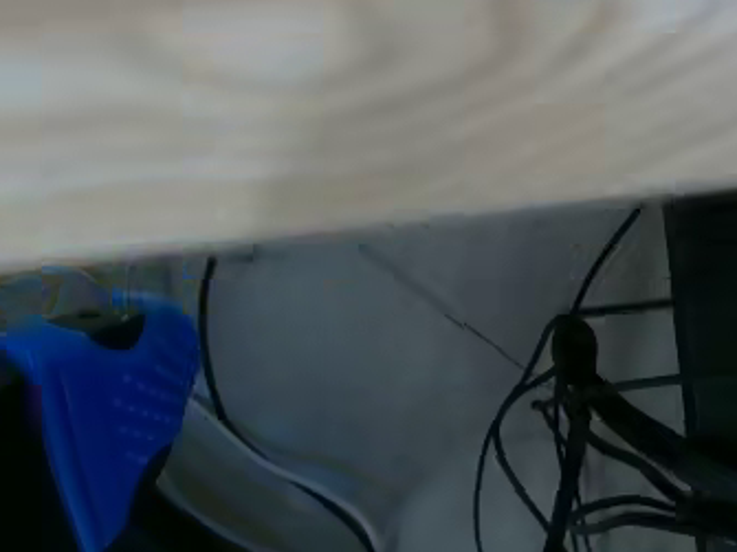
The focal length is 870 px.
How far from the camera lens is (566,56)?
0.125m

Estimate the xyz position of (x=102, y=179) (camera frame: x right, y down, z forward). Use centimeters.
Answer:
(-4.0, -1.5, 13.8)

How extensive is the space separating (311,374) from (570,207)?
2.491ft

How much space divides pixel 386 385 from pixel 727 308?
0.542m

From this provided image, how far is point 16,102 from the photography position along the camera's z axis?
140 millimetres

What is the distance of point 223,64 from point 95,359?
57 millimetres

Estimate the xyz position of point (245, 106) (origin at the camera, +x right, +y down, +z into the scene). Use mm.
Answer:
(-18, -25, 134)

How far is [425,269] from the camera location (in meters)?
0.848

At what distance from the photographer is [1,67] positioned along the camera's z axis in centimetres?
14.1

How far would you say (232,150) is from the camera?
0.440 feet

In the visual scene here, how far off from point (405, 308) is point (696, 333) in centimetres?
51.9

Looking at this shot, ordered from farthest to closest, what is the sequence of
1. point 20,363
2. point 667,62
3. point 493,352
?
point 493,352, point 667,62, point 20,363

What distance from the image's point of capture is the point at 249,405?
0.886 metres

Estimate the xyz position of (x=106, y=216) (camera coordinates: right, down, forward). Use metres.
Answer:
(-0.040, -0.009, 0.138)

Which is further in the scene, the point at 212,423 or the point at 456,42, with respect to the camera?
the point at 212,423

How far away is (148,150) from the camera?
0.448ft

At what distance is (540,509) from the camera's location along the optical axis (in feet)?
2.705

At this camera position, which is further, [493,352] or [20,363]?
[493,352]

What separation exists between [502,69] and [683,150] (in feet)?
0.095

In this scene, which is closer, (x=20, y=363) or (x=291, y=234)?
(x=20, y=363)

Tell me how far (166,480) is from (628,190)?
0.842 m

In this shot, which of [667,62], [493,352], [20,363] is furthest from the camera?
[493,352]

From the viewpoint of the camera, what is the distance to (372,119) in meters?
0.130
